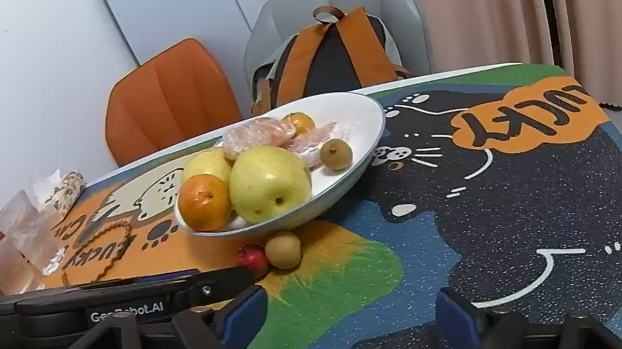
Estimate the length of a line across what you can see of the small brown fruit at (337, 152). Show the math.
Actual span ≈ 2.5 cm
Edge pixels: (327, 167), (345, 142)
Span in the image = √((345 − 327)² + (167 − 142)²) = 31 px
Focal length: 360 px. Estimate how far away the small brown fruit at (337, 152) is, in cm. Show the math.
Depth = focal length × actual span / span in the image = 360 × 2.5 / 31 = 29.0 cm
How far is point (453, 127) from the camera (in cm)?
31.3
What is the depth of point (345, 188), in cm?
25.1
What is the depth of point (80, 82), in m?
0.884
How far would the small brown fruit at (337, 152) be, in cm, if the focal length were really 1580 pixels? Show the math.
Depth = focal length × actual span / span in the image = 1580 × 2.5 / 31 = 127.4 cm
